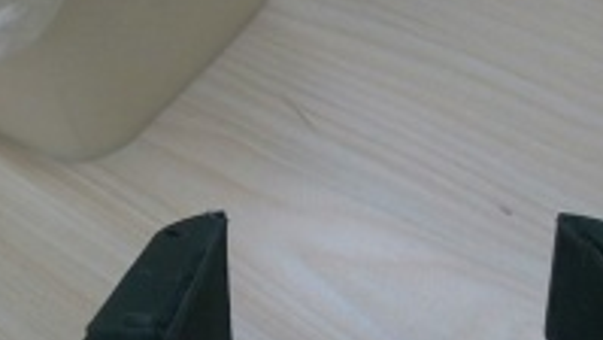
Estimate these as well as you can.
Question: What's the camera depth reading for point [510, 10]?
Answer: 0.309 m

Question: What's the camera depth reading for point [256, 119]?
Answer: 0.269 m

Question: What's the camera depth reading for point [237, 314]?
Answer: 0.214 m

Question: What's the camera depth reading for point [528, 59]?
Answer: 0.288 m

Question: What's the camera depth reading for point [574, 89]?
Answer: 0.276 m

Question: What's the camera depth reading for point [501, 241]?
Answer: 0.229 m

